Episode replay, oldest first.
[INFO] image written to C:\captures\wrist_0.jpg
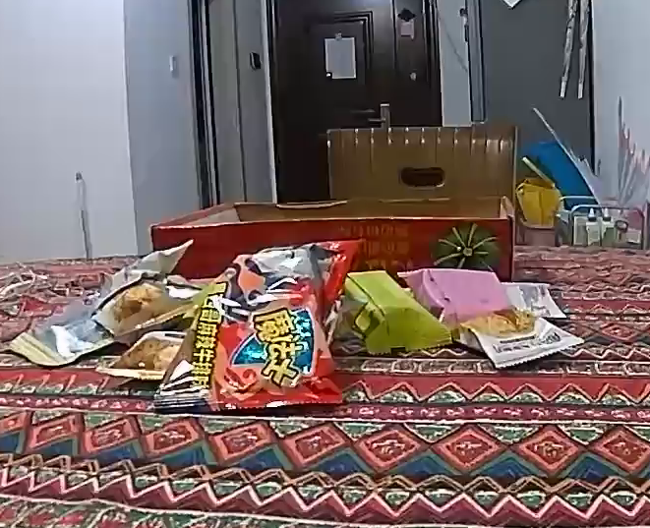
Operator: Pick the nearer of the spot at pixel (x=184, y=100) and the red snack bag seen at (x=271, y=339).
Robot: The red snack bag seen at (x=271, y=339)
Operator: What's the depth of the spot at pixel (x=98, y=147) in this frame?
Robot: Approx. 3.10 meters
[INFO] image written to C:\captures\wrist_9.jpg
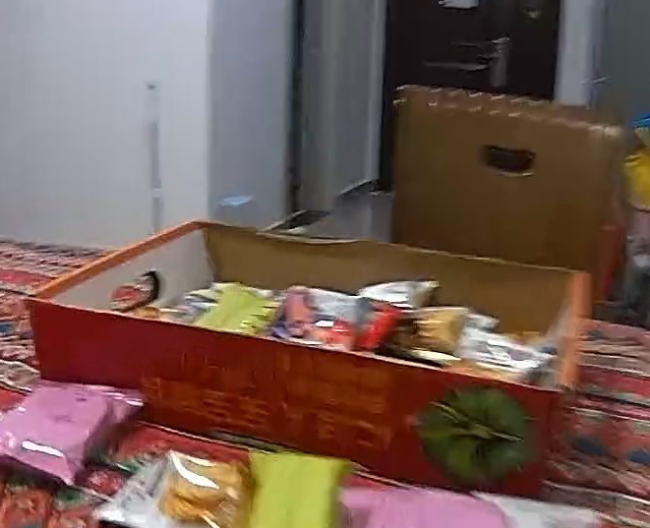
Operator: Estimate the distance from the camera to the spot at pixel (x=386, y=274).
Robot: Approx. 0.59 meters
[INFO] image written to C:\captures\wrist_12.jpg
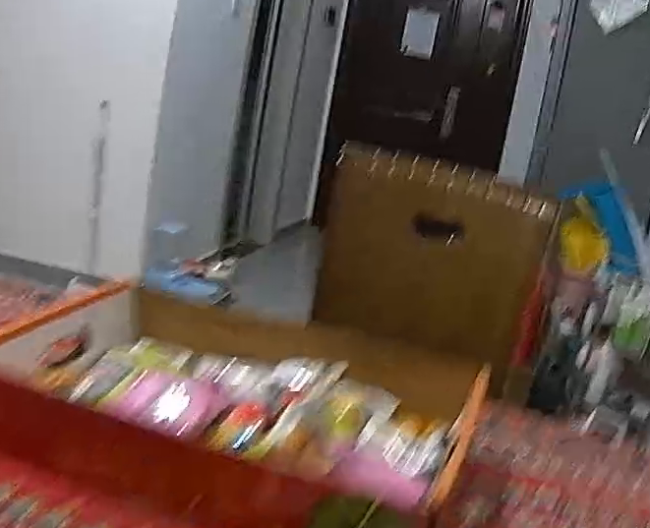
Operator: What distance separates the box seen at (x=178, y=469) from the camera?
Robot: Approx. 0.41 meters
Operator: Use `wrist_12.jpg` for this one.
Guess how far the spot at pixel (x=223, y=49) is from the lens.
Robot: Approx. 3.30 meters
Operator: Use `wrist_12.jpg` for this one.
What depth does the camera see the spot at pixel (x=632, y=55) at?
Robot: Approx. 2.75 meters
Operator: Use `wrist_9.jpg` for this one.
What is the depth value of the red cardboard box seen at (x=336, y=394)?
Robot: Approx. 0.37 meters
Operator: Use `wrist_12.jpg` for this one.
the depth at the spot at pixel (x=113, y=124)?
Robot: Approx. 2.92 meters
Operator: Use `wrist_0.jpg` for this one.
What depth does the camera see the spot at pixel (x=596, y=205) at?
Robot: Approx. 2.47 meters
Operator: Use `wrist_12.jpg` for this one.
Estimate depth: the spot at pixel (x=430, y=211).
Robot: Approx. 1.26 meters
